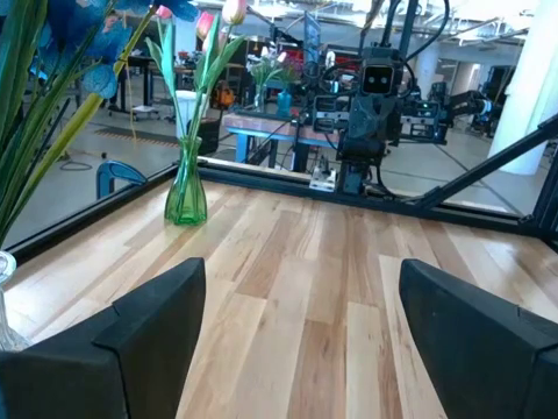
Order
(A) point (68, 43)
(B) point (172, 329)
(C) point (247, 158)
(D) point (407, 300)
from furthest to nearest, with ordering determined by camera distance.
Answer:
(C) point (247, 158), (A) point (68, 43), (D) point (407, 300), (B) point (172, 329)

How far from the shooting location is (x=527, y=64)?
11.867 ft

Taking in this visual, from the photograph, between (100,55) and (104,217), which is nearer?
(100,55)

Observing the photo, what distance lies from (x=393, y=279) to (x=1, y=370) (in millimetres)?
507

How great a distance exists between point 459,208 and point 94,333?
0.813 m

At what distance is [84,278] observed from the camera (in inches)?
16.51

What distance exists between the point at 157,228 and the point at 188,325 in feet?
1.633

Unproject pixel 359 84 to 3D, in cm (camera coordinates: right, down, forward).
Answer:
(11.9, -18.4, 55.8)

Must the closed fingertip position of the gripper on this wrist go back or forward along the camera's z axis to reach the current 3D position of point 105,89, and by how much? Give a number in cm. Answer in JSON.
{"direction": "forward", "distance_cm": 7.0}

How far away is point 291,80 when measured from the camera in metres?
2.184

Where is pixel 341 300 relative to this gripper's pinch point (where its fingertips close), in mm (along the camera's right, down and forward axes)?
(64, 87, 333)

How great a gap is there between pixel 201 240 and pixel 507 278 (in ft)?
1.463

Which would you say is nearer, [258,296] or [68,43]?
[68,43]

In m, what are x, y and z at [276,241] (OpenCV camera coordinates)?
(-0.005, 0.048, 0.570)

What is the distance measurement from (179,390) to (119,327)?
1.20 inches

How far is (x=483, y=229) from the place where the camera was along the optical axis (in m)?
0.723

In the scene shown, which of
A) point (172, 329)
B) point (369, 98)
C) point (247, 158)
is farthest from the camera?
point (247, 158)

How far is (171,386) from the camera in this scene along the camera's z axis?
0.261 feet

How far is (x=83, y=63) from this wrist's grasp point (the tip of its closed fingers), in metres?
0.150

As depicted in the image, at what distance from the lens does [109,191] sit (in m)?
0.688

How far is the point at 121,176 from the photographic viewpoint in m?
0.674

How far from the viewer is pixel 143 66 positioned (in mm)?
5324

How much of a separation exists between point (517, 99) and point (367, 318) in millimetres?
4153

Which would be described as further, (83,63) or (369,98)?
(369,98)

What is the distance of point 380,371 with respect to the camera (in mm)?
342

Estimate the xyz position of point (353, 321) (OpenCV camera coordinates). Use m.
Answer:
(0.081, 0.121, 0.407)

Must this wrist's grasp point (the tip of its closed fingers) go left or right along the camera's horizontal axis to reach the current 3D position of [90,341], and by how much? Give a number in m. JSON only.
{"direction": "left", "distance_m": 0.039}
